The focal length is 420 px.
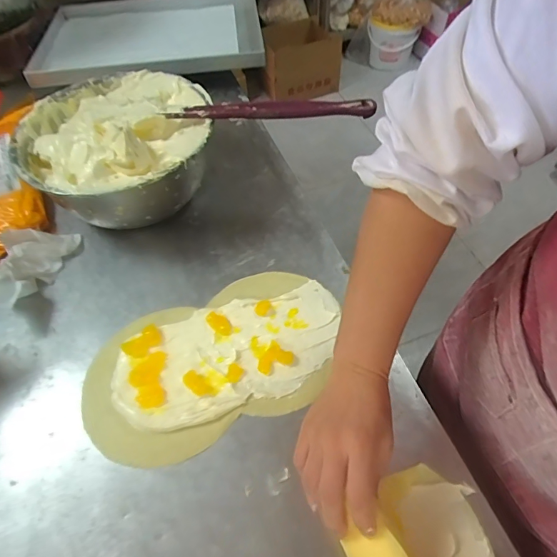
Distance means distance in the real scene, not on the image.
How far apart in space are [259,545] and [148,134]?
514 millimetres

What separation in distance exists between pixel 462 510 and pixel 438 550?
0.04 metres

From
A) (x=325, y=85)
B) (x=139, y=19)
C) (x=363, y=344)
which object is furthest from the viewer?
(x=325, y=85)

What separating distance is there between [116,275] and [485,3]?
0.47 meters

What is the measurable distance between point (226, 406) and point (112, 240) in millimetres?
294

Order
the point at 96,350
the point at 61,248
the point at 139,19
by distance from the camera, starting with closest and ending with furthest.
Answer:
1. the point at 96,350
2. the point at 61,248
3. the point at 139,19

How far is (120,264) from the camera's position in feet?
1.83

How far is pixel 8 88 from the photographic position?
2.655 ft

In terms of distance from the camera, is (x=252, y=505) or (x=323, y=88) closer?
(x=252, y=505)

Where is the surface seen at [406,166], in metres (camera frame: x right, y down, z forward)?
(0.098, -0.086, 0.322)

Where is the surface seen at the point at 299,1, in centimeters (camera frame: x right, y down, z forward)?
(9.4, -123.6, 188.2)

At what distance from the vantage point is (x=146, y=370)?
1.497 ft

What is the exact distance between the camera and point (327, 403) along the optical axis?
361 millimetres

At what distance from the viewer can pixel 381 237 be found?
1.192ft

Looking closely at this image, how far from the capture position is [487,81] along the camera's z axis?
26.4 cm

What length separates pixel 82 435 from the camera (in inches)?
16.89

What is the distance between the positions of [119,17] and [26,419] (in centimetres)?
82.7

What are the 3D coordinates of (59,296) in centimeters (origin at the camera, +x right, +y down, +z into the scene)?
(-27.6, 2.3, 52.8)

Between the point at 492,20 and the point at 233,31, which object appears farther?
the point at 233,31

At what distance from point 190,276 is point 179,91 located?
11.28 inches

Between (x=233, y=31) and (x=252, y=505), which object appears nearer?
(x=252, y=505)

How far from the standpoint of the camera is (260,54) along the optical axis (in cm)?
75.7

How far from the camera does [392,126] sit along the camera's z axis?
334 mm
